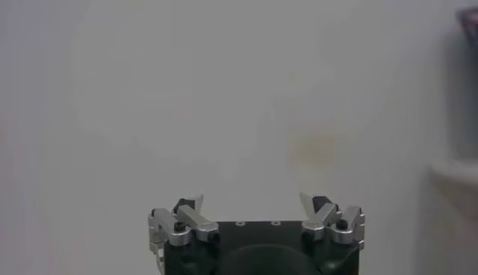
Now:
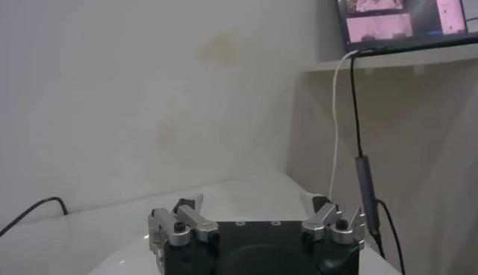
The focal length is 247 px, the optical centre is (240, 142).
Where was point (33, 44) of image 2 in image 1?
[118, 157]
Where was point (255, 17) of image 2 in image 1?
[360, 107]
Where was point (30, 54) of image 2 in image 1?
[114, 167]
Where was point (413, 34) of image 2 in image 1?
out of view
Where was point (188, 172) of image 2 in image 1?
out of view
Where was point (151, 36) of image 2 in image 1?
[235, 140]
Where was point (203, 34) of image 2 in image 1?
[294, 132]
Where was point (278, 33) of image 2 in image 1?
[391, 123]
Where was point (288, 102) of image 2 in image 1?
[411, 210]
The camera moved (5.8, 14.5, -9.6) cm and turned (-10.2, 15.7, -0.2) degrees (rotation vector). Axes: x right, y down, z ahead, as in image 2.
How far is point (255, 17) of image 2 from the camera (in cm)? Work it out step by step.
Match in image 1: (360, 107)
Lens distortion: small
Corrected for the turn = (360, 107) rotated by (10.2, -15.7, 0.2) degrees = (288, 66)
Disparity in y = 66 − 17 = 49 px
Pixels from centre = 66 − 142 = -76 px
Depth = (focal length × move down − pixels from centre × move ahead) ÷ disparity = (247 × 14.5 − (-76) × (-9.6)) ÷ 49 = (3581.5 − 729.6) ÷ 49 = 2851.9 ÷ 49 = 58.2 cm
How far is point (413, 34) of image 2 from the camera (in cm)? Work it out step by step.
Match in image 1: out of view, so can't triangulate
Depth ≈ 60.6 cm
